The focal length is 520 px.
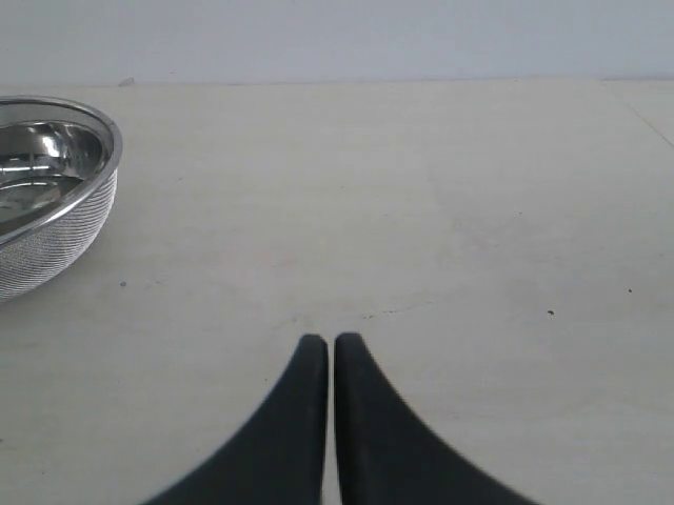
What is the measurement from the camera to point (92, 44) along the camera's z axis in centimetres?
62.7

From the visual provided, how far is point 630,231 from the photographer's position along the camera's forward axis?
415 millimetres

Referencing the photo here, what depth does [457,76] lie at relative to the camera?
2.216ft

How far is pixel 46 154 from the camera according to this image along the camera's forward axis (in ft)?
1.383

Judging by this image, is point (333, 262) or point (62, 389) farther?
point (333, 262)

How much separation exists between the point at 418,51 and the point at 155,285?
1.486 ft

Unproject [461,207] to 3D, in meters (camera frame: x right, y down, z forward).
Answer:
(0.108, -0.020, 0.444)

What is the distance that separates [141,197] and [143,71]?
0.268 m

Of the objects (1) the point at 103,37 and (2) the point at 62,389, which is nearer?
(2) the point at 62,389

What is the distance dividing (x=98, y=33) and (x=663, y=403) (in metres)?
0.656

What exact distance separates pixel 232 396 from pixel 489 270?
201mm

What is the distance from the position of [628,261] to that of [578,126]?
22.6 cm

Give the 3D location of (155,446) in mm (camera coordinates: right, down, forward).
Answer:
(-93, 111, 271)

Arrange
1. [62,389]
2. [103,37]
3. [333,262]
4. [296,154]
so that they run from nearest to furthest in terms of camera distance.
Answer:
[62,389]
[333,262]
[296,154]
[103,37]

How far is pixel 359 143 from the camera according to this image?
535 millimetres

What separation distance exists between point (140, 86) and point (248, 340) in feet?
1.487

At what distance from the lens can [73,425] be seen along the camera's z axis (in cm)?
28.0

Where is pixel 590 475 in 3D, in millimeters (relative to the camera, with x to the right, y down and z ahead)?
(126, 120, 258)

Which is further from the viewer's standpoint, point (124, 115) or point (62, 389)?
point (124, 115)

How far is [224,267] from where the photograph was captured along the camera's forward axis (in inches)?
15.01

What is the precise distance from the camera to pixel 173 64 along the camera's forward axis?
0.648 metres

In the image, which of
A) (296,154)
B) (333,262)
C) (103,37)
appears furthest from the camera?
(103,37)

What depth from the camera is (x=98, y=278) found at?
37.2 cm
